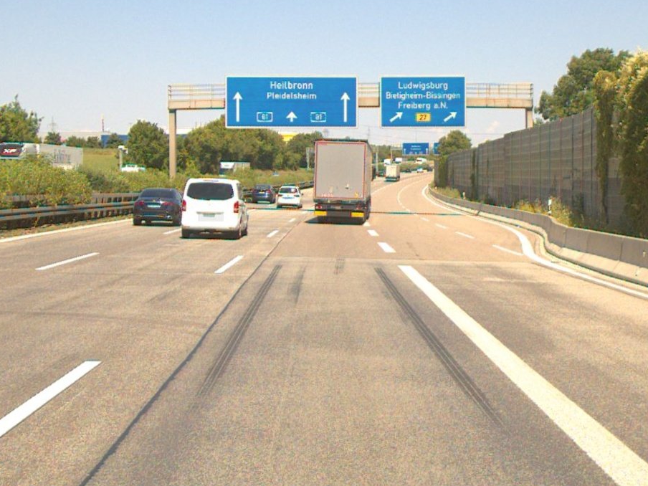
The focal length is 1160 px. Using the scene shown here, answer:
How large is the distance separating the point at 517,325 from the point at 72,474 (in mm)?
8664

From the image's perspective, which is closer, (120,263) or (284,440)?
(284,440)

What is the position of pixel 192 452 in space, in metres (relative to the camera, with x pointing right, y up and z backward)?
(-0.79, -1.20, -7.03)

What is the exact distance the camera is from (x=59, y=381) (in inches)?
376

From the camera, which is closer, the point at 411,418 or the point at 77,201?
the point at 411,418

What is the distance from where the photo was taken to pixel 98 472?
6.59 meters

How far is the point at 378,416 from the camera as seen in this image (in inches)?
323

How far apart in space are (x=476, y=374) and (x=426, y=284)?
10540mm

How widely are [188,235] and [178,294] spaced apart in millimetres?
18133

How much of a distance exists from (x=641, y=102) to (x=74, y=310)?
16169mm

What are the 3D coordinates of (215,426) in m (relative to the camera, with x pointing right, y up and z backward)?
(-0.72, -1.17, -7.85)

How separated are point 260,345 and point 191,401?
3.35 m

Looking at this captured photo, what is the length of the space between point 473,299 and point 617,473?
1112 centimetres

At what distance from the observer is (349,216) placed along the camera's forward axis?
185 ft

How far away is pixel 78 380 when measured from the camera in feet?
32.9

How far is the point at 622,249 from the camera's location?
24.7m

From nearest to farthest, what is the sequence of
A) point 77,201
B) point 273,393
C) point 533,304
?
1. point 273,393
2. point 533,304
3. point 77,201

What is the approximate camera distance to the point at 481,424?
8048mm

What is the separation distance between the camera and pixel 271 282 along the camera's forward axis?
20534mm

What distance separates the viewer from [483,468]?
6635 mm

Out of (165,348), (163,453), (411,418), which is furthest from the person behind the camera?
(165,348)

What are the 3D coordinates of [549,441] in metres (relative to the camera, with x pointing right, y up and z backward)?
(1.45, -1.21, -7.42)

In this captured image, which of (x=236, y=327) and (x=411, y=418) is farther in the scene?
(x=236, y=327)
